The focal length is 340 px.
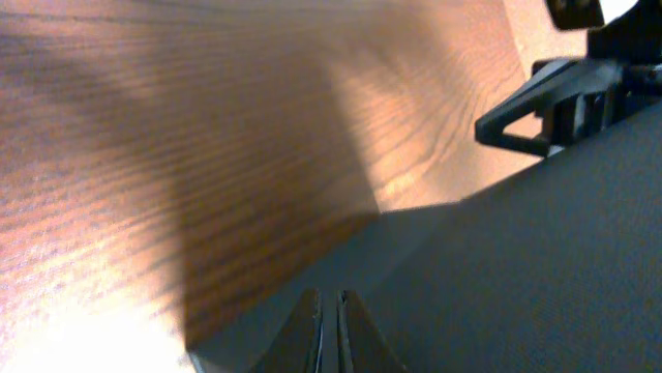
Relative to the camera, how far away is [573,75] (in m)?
0.200

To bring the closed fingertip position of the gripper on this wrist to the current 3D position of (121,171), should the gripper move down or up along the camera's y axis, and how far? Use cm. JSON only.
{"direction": "up", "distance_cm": 4.2}

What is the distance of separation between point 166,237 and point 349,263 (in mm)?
110

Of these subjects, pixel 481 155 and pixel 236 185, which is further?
pixel 481 155

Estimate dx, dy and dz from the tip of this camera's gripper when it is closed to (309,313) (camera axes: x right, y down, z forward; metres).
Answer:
(-0.004, -0.005, -0.020)

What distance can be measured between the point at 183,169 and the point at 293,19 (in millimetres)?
165

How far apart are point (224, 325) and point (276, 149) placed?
12.5cm

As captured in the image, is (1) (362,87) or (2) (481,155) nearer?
(1) (362,87)

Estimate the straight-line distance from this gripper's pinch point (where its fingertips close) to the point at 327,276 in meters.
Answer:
0.120

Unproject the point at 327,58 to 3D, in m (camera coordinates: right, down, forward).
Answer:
(-0.005, -0.118, 0.308)

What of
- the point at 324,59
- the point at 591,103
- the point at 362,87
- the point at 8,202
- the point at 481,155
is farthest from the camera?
the point at 481,155

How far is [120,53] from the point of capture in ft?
0.616

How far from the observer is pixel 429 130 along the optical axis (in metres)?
0.420

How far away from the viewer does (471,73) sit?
0.541 metres

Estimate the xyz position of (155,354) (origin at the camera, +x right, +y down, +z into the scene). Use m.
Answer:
(-0.096, 0.090, 0.179)

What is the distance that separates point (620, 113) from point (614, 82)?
0.066ft

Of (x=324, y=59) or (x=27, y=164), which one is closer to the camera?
(x=27, y=164)

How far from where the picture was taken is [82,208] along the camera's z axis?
0.166m

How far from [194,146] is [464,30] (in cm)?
51.1

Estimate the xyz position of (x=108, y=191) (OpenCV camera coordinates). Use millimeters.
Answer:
(-118, 2, 175)

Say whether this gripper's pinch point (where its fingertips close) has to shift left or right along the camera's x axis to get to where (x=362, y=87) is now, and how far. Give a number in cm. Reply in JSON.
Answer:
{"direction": "right", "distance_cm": 3.0}

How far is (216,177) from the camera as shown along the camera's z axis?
0.714ft

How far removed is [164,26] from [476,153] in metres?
0.443

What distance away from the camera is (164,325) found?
184 millimetres

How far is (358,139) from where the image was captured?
1.054 ft

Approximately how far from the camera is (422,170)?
1.294 feet

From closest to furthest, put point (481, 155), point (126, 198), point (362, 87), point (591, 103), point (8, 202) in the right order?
point (8, 202), point (126, 198), point (591, 103), point (362, 87), point (481, 155)
